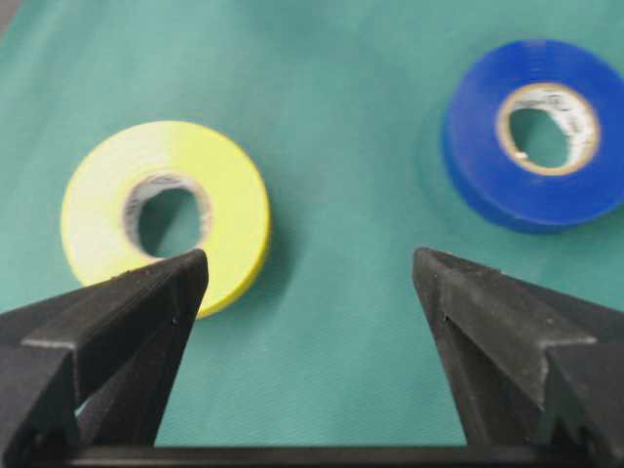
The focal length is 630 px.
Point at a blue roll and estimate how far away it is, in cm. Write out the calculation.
Pixel: (478, 166)
Endpoints: (532, 40), (532, 232)
Size in the image = 232 - 40 = 192 px
True size ≈ 7.3 cm
Distance = focal length · true size / size in the image = 630 · 7.3 / 192 = 24.0 cm
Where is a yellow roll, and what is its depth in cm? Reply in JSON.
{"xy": [235, 205], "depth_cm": 22.6}
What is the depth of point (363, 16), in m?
0.262
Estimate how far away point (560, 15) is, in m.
0.258
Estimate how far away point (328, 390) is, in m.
0.235
